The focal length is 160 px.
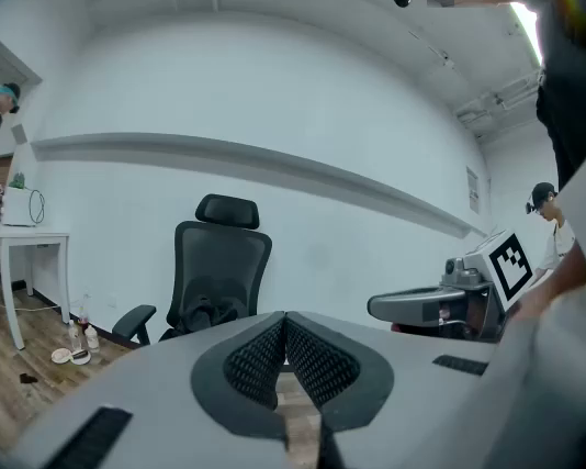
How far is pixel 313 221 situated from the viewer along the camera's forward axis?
1047mm

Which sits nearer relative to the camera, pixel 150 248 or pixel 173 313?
pixel 173 313

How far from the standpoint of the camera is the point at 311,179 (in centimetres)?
105.9

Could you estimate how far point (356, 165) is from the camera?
958 millimetres

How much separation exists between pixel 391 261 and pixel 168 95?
1.935m

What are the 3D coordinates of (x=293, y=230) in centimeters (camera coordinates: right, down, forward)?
(0.4, -2.7, 100.8)

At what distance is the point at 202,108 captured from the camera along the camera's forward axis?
0.720 metres

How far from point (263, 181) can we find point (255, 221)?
0.876 ft

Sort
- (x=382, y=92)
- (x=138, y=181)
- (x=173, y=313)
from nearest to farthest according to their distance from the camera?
(x=173, y=313)
(x=138, y=181)
(x=382, y=92)

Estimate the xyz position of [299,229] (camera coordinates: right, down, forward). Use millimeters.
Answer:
(38, -34, 1018)

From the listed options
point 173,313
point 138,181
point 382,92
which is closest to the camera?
point 173,313

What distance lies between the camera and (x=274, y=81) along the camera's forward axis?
2.702 ft

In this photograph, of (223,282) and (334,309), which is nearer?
(223,282)

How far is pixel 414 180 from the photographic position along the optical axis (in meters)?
1.101

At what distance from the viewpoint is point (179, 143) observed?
0.789 m

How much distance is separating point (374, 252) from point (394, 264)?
0.795 ft

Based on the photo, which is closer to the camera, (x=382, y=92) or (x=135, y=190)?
(x=135, y=190)

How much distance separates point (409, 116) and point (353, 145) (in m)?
0.809

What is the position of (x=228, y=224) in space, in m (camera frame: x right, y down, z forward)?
(-0.351, -0.054, 0.866)

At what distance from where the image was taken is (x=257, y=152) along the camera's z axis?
0.870 metres

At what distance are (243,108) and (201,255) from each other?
0.852 m

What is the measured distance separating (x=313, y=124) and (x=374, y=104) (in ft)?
2.027

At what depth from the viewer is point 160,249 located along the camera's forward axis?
794 millimetres
